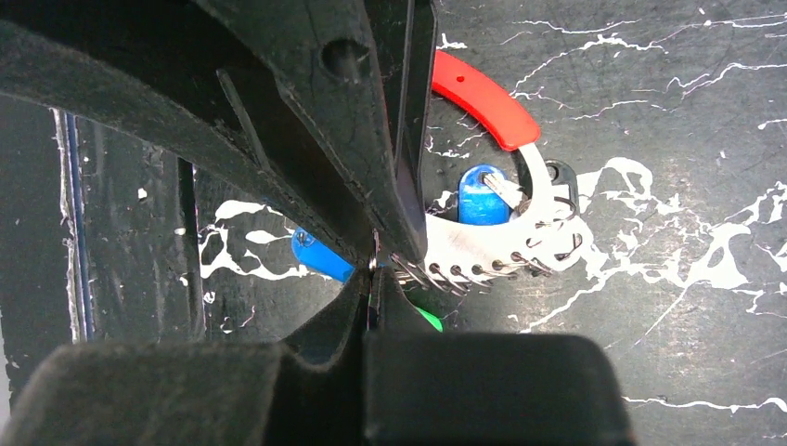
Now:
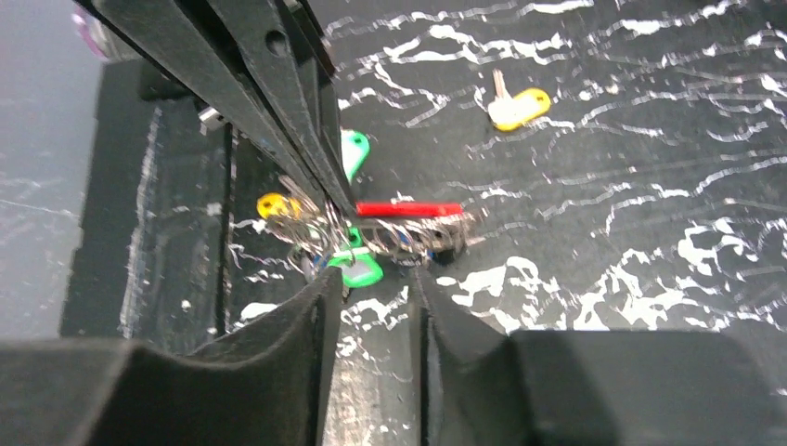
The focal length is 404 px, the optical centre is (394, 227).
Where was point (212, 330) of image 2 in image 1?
[181, 231]
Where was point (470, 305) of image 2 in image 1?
[537, 224]
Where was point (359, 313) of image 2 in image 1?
hidden
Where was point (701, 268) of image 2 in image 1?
out of view
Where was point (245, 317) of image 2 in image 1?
[220, 218]
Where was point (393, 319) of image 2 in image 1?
hidden
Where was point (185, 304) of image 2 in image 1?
[141, 194]
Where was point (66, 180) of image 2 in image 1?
out of view
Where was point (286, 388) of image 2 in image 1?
on the gripper
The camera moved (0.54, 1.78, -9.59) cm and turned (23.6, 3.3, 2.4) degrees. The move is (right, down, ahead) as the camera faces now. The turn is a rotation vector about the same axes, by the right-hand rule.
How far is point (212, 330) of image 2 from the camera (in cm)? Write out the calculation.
Same point in image 1: (181, 231)
Lens distortion: small
Without the rotation = (181, 231) rotated by (-23.6, -3.3, -2.4) degrees = (130, 423)
Shift in y = 423 − 330 = 93 px
Pixels from centre = 423 − 227 = 196 px
Depth = (focal length × move down − pixels from centre × move ahead) ÷ shift = (404 × 1.78 − 196 × (-9.59)) ÷ 93 = (719.12 − (-1879.64)) ÷ 93 = 2598.76 ÷ 93 = 27.9 cm
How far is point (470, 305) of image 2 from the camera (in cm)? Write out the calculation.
Same point in image 1: (537, 224)
Lens distortion: small
Without the rotation = (537, 224) rotated by (-23.6, -3.3, -2.4) degrees = (525, 392)
Shift in y = 392 − 305 = 87 px
Pixels from centre = 392 − 227 = 165 px
Depth = (focal length × move down − pixels from centre × move ahead) ÷ shift = (404 × 1.78 − 165 × (-9.59)) ÷ 87 = (719.12 − (-1582.35)) ÷ 87 = 2301.47 ÷ 87 = 26.5 cm
